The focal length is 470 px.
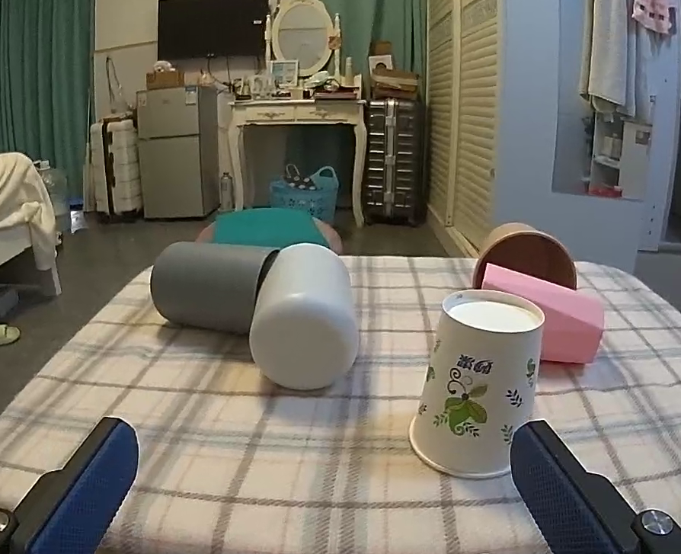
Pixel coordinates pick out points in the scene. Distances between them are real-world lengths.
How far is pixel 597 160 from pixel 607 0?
55.8cm

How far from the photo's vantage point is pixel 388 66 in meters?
2.63

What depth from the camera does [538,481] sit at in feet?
0.30

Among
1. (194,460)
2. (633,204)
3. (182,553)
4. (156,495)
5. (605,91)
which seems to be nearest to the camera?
(182,553)

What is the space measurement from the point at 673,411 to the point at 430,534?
204 millimetres

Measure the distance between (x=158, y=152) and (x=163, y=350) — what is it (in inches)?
100.04

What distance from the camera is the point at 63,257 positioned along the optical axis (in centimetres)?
210.2

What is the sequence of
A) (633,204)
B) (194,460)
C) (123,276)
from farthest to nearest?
(123,276)
(633,204)
(194,460)

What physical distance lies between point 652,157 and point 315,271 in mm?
1608

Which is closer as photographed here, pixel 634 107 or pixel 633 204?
pixel 634 107

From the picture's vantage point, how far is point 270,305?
27.8 centimetres

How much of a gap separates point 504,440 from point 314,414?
0.374 ft

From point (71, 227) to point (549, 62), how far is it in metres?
2.74

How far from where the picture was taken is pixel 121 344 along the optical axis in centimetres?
34.3

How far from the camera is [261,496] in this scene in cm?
20.9

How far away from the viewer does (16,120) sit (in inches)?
112.68

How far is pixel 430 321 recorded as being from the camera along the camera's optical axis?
0.39 meters

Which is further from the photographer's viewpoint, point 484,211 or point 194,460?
point 484,211

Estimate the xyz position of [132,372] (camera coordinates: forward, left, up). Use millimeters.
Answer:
(309, 149, -68)

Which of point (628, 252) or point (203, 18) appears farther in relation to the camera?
point (203, 18)

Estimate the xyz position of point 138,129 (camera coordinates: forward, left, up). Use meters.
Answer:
(2.520, 1.198, 0.892)

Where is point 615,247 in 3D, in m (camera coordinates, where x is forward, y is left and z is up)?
(1.478, -0.991, 0.113)

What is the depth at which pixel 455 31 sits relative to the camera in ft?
6.23
